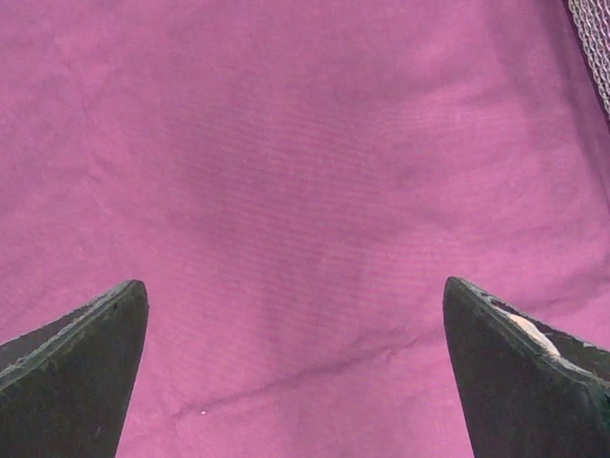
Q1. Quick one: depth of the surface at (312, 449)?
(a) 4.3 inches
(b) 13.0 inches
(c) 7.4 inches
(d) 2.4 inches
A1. (b) 13.0 inches

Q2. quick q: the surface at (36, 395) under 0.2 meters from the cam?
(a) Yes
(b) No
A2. (a) Yes

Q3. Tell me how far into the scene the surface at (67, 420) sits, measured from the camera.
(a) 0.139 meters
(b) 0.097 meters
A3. (b) 0.097 meters

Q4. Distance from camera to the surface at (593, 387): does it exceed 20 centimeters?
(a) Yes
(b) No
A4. (b) No

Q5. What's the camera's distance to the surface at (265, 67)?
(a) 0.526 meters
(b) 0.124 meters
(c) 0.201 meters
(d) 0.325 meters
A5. (d) 0.325 meters

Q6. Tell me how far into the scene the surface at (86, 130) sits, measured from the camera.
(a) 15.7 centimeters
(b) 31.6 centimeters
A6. (b) 31.6 centimeters

